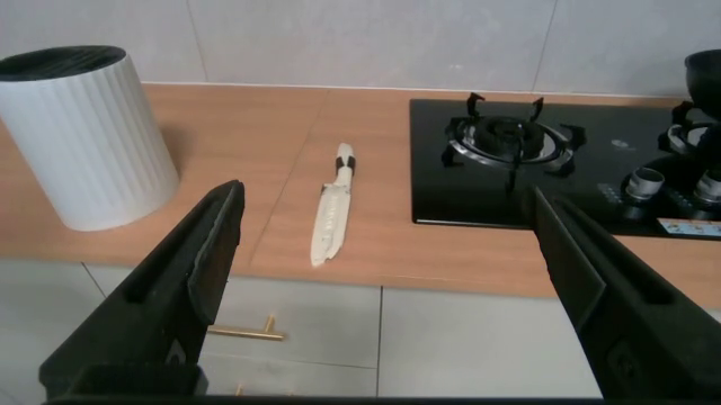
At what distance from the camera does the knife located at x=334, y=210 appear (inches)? 17.6 inches
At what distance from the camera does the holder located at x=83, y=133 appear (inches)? 16.2 inches
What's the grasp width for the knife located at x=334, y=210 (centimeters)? 3.6 centimeters
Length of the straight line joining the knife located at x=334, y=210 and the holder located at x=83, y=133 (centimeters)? 29.6 centimeters
